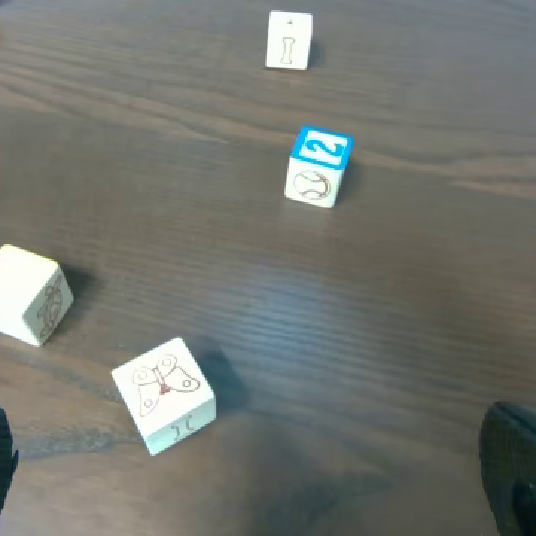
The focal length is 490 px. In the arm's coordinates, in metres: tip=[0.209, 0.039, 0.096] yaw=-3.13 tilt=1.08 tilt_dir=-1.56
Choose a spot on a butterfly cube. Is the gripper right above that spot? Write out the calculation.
Butterfly cube: at (164, 393)
Where the gripper would land: (233, 533)
Error right in the picture ≈ -0.027 m
Error up in the picture ≈ 0.042 m
Picture right, in the arm's axes = (cos(yaw), sin(yaw)) = (cos(-3.13), sin(-3.13)) = (-1.000, -0.012)
Picture up, in the arm's axes = (-sin(yaw), cos(yaw)) = (0.012, -1.000)
Move = error right · picture right + error up · picture up = -0.027 · (-1.000, -0.012) + 0.042 · (0.012, -1.000) = (0.028, -0.042) m
New position = tip + move = (0.209, 0.039) + (0.028, -0.042) = (0.237, -0.003) m
Length of the move = √(0.028² + (-0.042)²) = 0.050 m
Lined up (within 0.02 m)? 0.050 ≥ 0.02, so no
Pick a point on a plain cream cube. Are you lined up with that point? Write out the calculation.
Plain cream cube: at (21, 292)
Where the gripper would land: (233, 533)
Error right in the picture ≈ -0.090 m
Error up in the picture ≈ 0.083 m
Picture right, in the arm's axes = (cos(yaw), sin(yaw)) = (cos(-3.13), sin(-3.13)) = (-1.000, -0.012)
Picture up, in the arm's axes = (-sin(yaw), cos(yaw)) = (0.012, -1.000)
Move = error right · picture right + error up · picture up = -0.090 · (-1.000, -0.012) + 0.083 · (0.012, -1.000) = (0.091, -0.082) m
New position = tip + move = (0.209, 0.039) + (0.091, -0.082) = (0.300, -0.043) m
Length of the move = √(0.091² + (-0.082)²) = 0.122 m
Lined up (within 0.02 m)? 0.122 ≥ 0.02, so no
